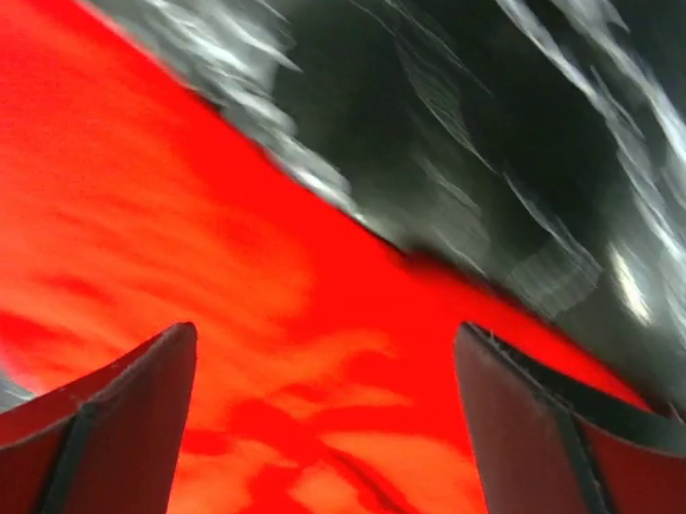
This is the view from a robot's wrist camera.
**Question:** What is the depth value of the spot at [538, 503]?
Options: 0.9 inches | 1.8 inches | 3.6 inches
**Answer:** 3.6 inches

**Question:** Which one is deeper in the image, the spot at [624, 378] or the spot at [64, 327]?
Options: the spot at [64, 327] | the spot at [624, 378]
**Answer:** the spot at [64, 327]

**Question:** Estimate the real-world distance between the spot at [96, 347] and the spot at [624, 378].
Options: 8.6 inches | 5.6 inches | 3.6 inches | 2.3 inches
**Answer:** 8.6 inches

**Question:** Depth reading at the spot at [603, 111]?
Options: 1.4 inches | 5.8 inches | 2.2 inches | 3.6 inches
**Answer:** 5.8 inches

**Question:** Of the spot at [96, 347] and the spot at [678, 155], which one is farther from the camera?
Options: the spot at [96, 347] | the spot at [678, 155]
**Answer:** the spot at [96, 347]

**Question:** Give the depth of the spot at [388, 209] relative to the camera.
Options: 12.0 inches | 2.4 inches | 4.1 inches | 7.0 inches
**Answer:** 7.0 inches

